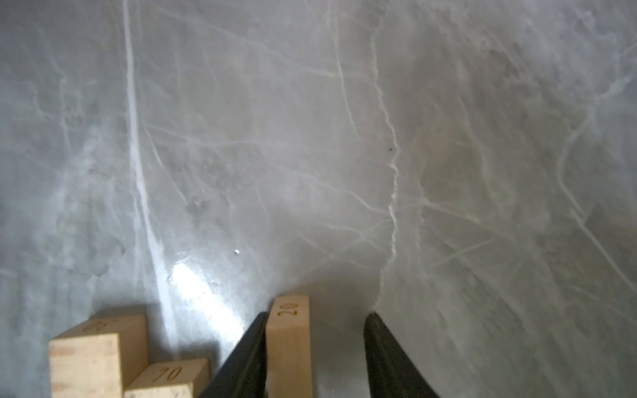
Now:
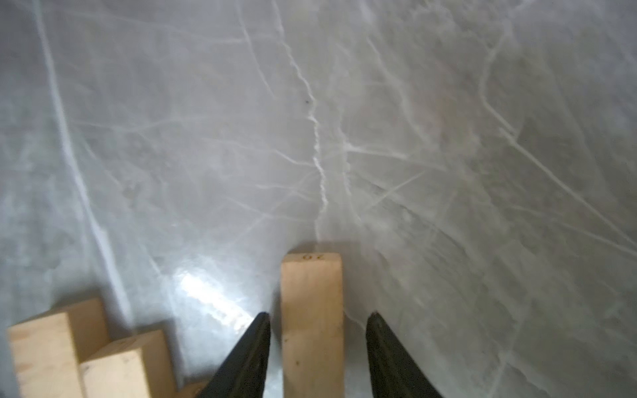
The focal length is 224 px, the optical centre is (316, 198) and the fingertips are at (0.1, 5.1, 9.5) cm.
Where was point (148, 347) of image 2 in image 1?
[198, 382]
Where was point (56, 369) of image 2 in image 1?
[98, 394]
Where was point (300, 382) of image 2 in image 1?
out of view
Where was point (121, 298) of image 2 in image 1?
[167, 319]
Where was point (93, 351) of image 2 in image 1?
[135, 374]
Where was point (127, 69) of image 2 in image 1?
[212, 80]
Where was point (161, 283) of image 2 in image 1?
[213, 309]
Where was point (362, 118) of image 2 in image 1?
[442, 176]
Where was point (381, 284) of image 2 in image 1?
[437, 344]
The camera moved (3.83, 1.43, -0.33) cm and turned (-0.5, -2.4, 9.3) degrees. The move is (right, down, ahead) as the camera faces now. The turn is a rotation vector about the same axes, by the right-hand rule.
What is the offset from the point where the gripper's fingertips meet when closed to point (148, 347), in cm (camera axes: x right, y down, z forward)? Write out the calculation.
In image 1: (198, 382)
Lens distortion: small
With the camera's turn undone = (198, 382) rotated by (0.5, 2.4, -9.3) degrees = (241, 391)
Parallax in x = 241 - 148 = 93 px
Pixels from centre = 241 - 316 = -75 px
Depth = (focal length * move right - pixels from centre * move ahead) / parallax = (224 * 3.83 - (-75) * (-0.33)) / 93 = (857.92 - 24.75) / 93 = 833.17 / 93 = 9.0 cm
Right of the camera: about -6.8 cm
Down from the camera: about 5.6 cm
Offset = (right, down, depth) - fingertips = (-6.8, 5.6, 9.0) - (0.1, 5.1, 9.5) = (-6.9, 0.5, -0.5) cm
Would closing now pinch that exact spot? no
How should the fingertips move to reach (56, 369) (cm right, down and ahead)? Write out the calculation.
In image 1: (98, 394)
Lens distortion: small
With the camera's turn undone = (98, 394) rotated by (0.5, 2.4, -9.3) degrees = (149, 414)
Parallax in x = 149 - 56 = 93 px
Pixels from centre = 149 - 316 = -167 px
Depth = (focal length * move right - pixels from centre * move ahead) / parallax = (224 * 3.83 - (-167) * (-0.33)) / 93 = (857.92 - 55.11) / 93 = 802.81 / 93 = 8.6 cm
Right of the camera: about -10.1 cm
Down from the camera: about 6.2 cm
Offset = (right, down, depth) - fingertips = (-10.1, 6.2, 8.6) - (0.1, 5.1, 9.5) = (-10.2, 1.1, -0.9) cm
Would closing now pinch that exact spot? no
